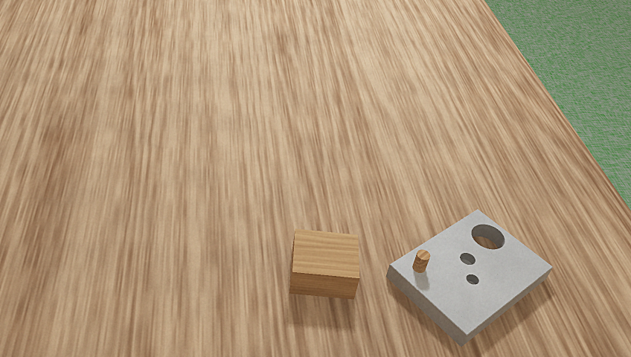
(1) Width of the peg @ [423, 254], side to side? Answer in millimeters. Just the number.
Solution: 12
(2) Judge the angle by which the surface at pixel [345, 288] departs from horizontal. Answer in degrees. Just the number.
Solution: 90
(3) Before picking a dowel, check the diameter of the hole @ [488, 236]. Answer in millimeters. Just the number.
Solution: 33
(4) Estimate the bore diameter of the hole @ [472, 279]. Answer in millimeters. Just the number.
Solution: 12
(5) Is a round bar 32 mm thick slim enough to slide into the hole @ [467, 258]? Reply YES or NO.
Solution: NO.
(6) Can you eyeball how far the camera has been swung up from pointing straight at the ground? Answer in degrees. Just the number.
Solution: 48
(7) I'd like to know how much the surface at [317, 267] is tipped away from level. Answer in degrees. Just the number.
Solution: 0
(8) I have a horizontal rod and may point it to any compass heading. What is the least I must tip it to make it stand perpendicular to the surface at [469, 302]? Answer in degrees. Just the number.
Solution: 90
